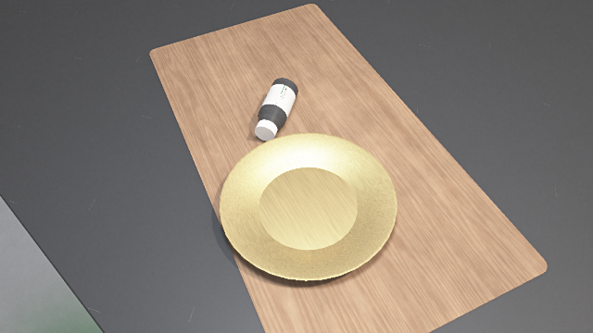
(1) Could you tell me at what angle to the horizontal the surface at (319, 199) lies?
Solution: 0 deg
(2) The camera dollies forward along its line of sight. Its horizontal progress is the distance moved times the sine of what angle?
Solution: 38 deg
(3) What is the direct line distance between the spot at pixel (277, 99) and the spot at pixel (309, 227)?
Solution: 201mm
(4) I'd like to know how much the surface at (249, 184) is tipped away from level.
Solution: 23 deg
